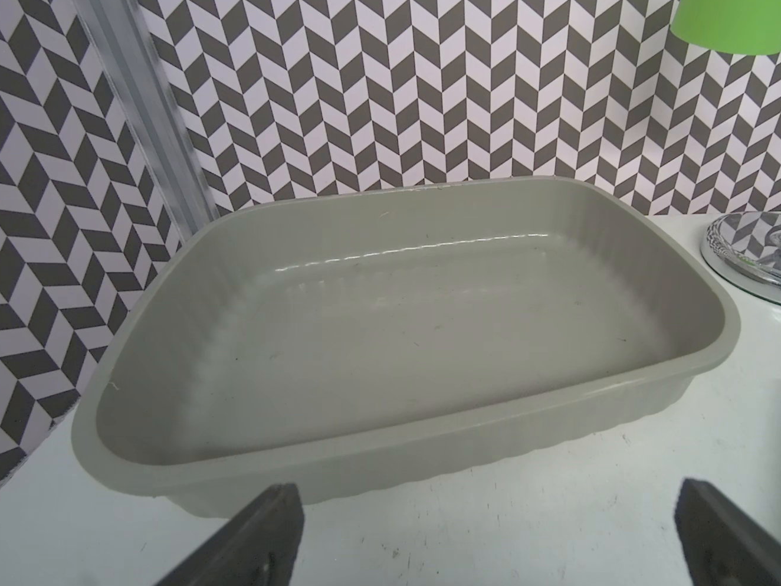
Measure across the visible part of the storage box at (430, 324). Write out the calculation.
Actual size ≈ 35.1 cm
Edge pixels: (81, 396), (702, 268)
Apparent size = √((702 - 81)² + (396 - 268)²) = 634 px
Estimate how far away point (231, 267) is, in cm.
36.0
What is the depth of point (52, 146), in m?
0.30
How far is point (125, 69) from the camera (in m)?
0.36
